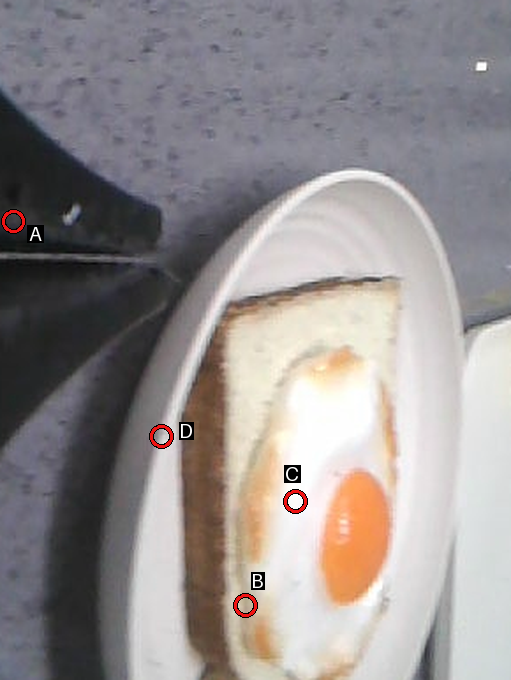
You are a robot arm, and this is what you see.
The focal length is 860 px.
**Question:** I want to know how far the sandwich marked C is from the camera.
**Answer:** Estimated at 25.2 centimetres.

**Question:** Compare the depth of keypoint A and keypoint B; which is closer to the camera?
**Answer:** Pretty sure it's keypoint A.

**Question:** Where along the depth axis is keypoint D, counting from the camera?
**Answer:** The depth is 19.2 centimetres.

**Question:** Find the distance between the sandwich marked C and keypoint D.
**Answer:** Around 7.2 centimetres.

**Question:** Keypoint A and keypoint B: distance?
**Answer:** About 19.0 centimetres.

